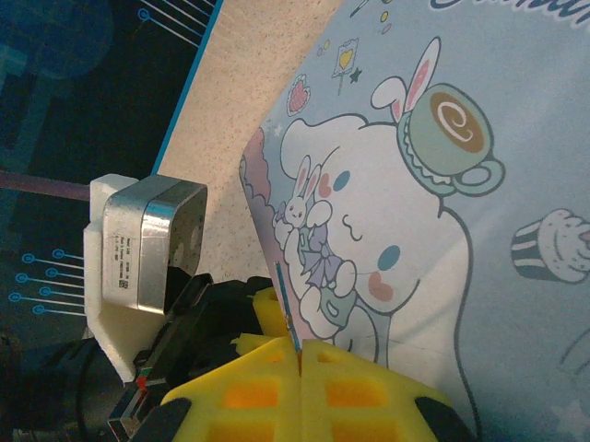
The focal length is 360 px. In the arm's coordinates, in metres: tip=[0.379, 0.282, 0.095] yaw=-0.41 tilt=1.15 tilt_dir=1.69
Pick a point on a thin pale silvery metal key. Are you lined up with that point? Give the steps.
Thin pale silvery metal key: at (288, 308)
Going straight down, the gripper lands at: (341, 361)
Offset right in the picture ~ -0.026 m
Offset up in the picture ~ 0.020 m
Picture right, in the arm's axes = (cos(yaw), sin(yaw)) = (cos(-0.41), sin(-0.41)) = (0.917, -0.399)
Picture up, in the arm's axes = (-sin(yaw), cos(yaw)) = (0.399, 0.917)
Move = offset right * picture right + offset up * picture up = -0.026 * (0.917, -0.399) + 0.020 * (0.399, 0.917) = (-0.016, 0.029) m
Target = tip + move = (0.379, 0.282) + (-0.016, 0.029) = (0.363, 0.311) m
Length of the move = sqrt((-0.016)**2 + 0.029**2) = 0.033 m
Lined up (within 0.02 m)? 0.033 >= 0.02, so no
